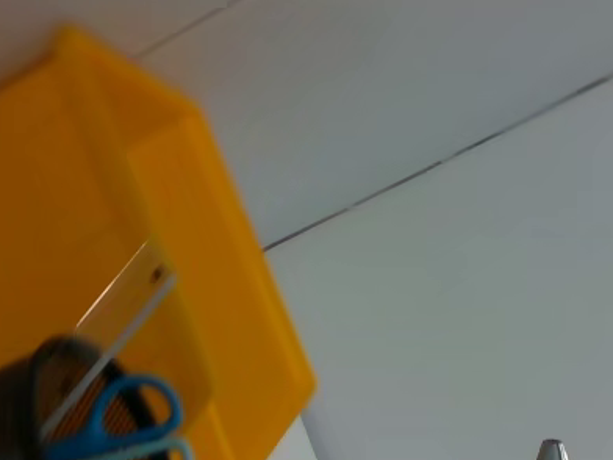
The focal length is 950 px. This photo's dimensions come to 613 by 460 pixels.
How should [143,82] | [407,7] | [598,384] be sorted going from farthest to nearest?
[598,384]
[407,7]
[143,82]

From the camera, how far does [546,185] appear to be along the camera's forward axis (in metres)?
0.83

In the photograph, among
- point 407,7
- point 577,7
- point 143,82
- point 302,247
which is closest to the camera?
point 143,82

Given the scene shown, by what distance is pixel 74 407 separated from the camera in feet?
1.19

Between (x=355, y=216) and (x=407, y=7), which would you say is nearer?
(x=407, y=7)

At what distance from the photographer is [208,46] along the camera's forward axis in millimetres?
507

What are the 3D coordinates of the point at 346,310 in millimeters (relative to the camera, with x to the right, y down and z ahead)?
(37, 74, 875)

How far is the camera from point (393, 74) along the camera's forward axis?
637 millimetres

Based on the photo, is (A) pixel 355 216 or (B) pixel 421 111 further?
(A) pixel 355 216

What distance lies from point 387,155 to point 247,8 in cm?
32.0

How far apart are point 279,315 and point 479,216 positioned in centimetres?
36.8

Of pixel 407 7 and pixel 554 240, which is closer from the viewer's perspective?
pixel 407 7

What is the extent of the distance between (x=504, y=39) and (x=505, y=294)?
0.838 ft

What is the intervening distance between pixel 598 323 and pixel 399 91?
0.28 metres

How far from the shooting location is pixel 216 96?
565mm

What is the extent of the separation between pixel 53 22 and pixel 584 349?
0.54 m

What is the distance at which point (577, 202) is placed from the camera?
82.1 centimetres

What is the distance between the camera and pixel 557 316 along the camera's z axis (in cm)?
81.2

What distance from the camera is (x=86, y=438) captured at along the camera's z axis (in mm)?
351

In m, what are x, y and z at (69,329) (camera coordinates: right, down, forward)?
(-0.106, 0.044, 0.425)

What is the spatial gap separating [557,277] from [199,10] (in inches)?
18.16

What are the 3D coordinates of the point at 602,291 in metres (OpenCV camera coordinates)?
(0.250, 0.052, 0.803)

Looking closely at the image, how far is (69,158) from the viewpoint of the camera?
433mm
